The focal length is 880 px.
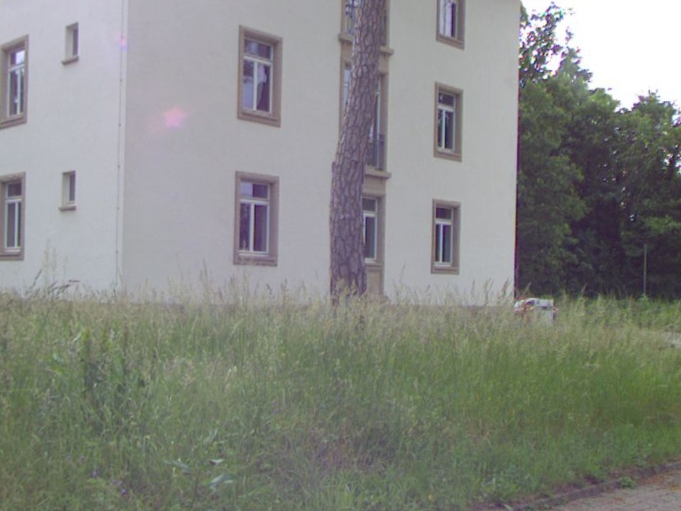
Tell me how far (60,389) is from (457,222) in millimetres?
25447

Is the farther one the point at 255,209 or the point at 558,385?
the point at 255,209

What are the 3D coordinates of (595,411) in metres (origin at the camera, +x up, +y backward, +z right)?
(-1.28, -7.88, 2.12)

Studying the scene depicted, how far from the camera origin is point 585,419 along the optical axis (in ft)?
25.8

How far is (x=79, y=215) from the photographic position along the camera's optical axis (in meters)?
20.5

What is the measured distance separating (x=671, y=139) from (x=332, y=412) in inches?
2671

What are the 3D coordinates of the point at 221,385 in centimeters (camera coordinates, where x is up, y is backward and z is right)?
(-83, -574, -79)

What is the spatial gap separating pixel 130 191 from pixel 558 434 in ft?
46.5

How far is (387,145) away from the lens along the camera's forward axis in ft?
86.8

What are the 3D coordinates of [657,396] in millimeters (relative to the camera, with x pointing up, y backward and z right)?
(-1314, -9051, 2989)

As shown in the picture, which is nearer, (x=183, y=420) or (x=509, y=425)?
(x=183, y=420)

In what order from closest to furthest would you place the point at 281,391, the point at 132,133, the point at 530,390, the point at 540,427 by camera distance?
the point at 281,391 → the point at 540,427 → the point at 530,390 → the point at 132,133

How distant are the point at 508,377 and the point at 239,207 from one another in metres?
15.0

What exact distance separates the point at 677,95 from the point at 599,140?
29.5 feet

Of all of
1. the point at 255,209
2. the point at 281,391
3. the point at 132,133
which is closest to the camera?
the point at 281,391

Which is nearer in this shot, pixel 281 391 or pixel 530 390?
pixel 281 391

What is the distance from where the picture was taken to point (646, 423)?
8.28 meters

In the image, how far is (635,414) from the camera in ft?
27.2

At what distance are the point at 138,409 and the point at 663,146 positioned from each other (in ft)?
232

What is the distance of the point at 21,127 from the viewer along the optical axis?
22.4 m

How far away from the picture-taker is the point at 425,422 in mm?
6443

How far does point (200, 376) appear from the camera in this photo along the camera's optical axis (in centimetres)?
601

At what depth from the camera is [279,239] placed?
23.2 meters
